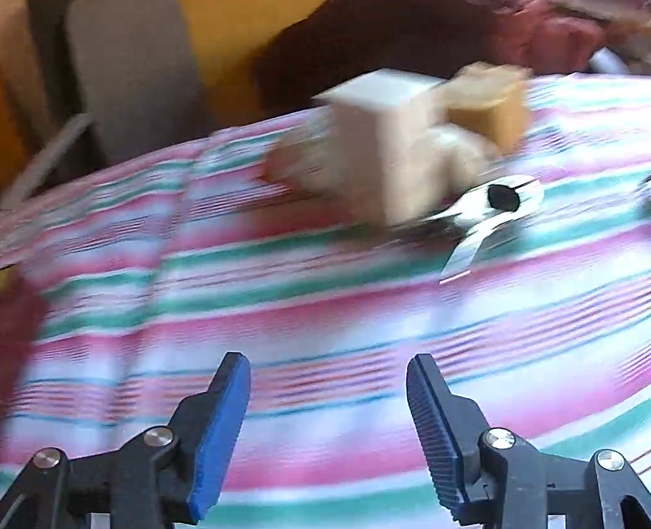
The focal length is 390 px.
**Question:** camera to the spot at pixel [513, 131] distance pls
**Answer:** about 29.2 centimetres

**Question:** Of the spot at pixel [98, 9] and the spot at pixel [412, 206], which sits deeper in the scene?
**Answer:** the spot at pixel [98, 9]

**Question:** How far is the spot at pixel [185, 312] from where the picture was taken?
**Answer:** about 23.7 centimetres

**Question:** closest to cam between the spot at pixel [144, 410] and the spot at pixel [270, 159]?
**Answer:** the spot at pixel [144, 410]

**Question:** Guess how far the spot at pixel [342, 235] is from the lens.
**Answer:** about 26.3 centimetres

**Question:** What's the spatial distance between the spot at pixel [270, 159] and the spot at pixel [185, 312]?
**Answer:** about 13.0 centimetres

